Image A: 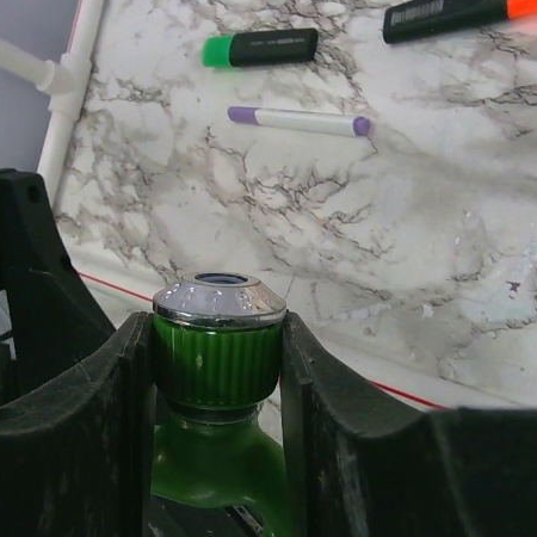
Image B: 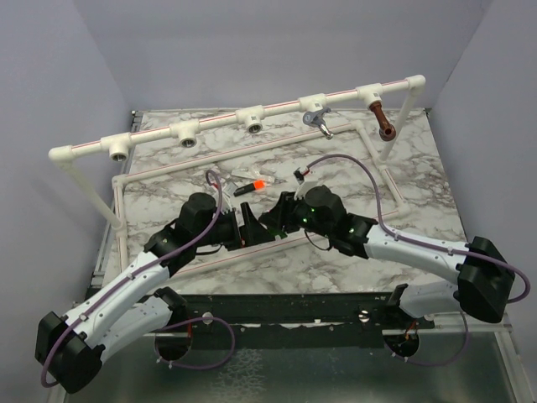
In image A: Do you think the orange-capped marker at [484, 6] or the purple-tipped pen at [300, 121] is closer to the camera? orange-capped marker
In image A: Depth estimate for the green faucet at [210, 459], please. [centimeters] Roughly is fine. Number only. 12
